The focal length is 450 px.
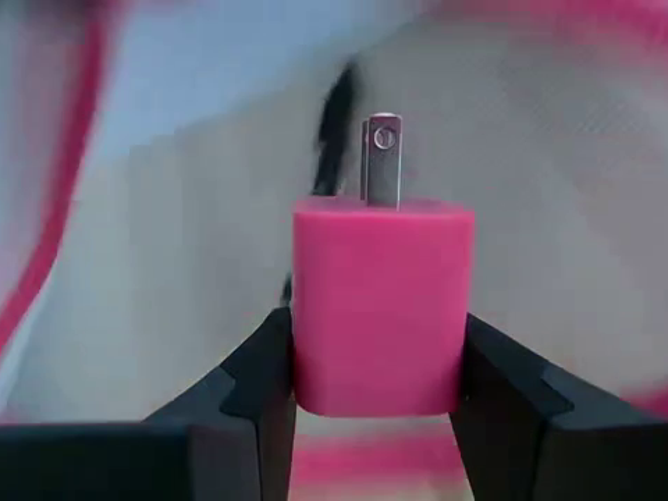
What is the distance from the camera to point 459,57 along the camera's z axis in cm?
19.5

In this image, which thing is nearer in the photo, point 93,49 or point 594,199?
point 594,199

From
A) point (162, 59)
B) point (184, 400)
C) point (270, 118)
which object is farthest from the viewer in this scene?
point (162, 59)

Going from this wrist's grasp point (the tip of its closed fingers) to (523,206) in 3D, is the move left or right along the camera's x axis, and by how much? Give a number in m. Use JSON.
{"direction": "right", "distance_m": 0.061}

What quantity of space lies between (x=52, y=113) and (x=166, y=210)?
193 mm

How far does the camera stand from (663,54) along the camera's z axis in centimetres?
15.6

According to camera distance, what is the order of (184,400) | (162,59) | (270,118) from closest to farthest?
1. (184,400)
2. (270,118)
3. (162,59)

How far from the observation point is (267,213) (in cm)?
22.9

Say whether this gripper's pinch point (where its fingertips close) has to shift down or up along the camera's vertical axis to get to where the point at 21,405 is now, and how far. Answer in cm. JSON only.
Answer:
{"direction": "down", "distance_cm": 8.3}

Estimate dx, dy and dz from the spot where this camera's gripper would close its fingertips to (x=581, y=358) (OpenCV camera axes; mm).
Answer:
(71, 16, 38)

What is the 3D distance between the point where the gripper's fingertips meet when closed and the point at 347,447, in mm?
92

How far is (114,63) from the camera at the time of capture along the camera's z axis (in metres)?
0.340

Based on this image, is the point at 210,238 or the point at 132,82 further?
the point at 132,82

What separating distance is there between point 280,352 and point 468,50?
16.8 cm

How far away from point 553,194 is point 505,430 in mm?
116

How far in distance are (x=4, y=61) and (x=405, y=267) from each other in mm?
539

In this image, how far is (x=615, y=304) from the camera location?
0.146 m

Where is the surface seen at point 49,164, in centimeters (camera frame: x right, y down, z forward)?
(-22.6, -6.8, 35.3)

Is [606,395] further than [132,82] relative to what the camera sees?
No

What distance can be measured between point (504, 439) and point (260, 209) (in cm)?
18.0

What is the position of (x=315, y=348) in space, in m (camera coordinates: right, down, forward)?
(-0.003, 0.018, 0.083)

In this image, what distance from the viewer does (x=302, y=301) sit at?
8.4cm

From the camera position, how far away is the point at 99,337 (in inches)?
10.75

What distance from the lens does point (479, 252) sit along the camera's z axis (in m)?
0.172

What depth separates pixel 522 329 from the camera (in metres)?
0.158

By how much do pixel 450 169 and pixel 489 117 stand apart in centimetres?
2.5

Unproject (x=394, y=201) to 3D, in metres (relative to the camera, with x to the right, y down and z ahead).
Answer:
(0.012, -0.010, 0.087)
